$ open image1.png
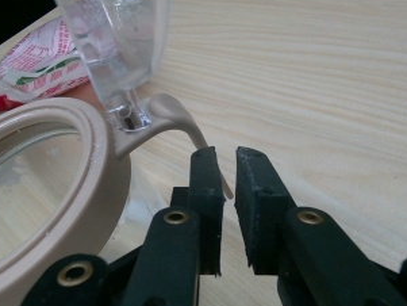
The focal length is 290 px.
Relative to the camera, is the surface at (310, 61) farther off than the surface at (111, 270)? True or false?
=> True
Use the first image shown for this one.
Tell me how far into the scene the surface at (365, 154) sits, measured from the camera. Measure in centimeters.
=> Roughly 16.7 centimetres from the viewpoint.
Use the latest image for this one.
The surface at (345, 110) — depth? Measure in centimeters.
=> Roughly 19.0 centimetres from the viewpoint.
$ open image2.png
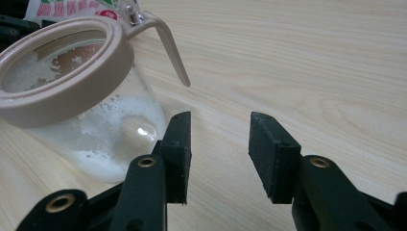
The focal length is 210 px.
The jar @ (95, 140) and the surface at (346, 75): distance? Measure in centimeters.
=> 20.9 centimetres or so.
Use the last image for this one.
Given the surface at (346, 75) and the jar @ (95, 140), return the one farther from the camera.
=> The surface at (346, 75) is more distant.
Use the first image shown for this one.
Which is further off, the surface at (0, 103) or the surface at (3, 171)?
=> The surface at (0, 103) is deeper.
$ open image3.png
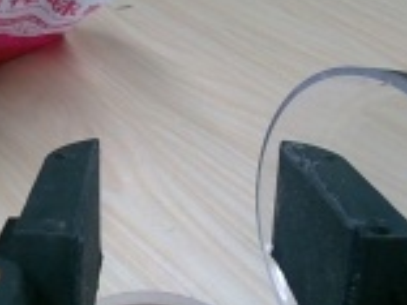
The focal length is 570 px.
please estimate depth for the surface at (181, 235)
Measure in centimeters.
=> Around 31.8 centimetres.
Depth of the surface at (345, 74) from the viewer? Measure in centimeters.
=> That's 13.8 centimetres.
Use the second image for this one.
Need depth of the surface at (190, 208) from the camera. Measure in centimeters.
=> Depth: 13.9 centimetres.
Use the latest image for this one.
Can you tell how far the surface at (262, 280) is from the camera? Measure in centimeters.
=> Approximately 29.9 centimetres.
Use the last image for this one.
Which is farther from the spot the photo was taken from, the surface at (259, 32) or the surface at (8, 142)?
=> The surface at (259, 32), it's more distant.
